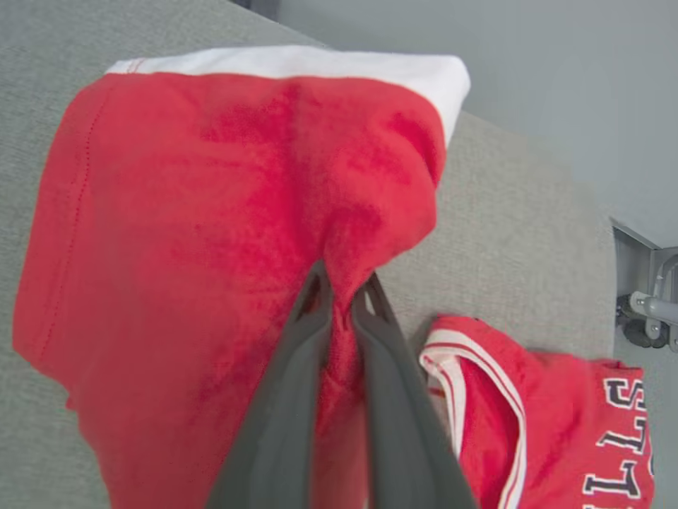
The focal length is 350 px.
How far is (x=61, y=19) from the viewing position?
0.19m

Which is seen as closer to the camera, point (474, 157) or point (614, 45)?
point (474, 157)

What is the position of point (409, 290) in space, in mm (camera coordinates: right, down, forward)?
(46, 23, 225)

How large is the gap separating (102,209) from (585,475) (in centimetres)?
32.5

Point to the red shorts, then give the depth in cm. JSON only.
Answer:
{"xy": [198, 212], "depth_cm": 15.5}

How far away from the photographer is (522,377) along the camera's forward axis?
219 mm

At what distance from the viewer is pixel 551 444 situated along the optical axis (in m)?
0.22

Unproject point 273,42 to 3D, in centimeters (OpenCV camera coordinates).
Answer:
(-4.5, -14.8, 23.7)

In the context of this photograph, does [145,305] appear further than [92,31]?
No

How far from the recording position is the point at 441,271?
0.24 m

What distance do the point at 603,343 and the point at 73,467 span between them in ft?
1.19

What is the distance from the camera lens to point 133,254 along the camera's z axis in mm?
149

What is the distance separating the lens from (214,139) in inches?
6.70

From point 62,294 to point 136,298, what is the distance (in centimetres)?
4.2

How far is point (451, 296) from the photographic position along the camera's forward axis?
0.24 m

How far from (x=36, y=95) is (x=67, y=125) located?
32 mm

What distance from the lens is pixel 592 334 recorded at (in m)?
0.28

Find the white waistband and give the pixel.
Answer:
[289,59]

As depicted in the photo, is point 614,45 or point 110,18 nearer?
point 110,18
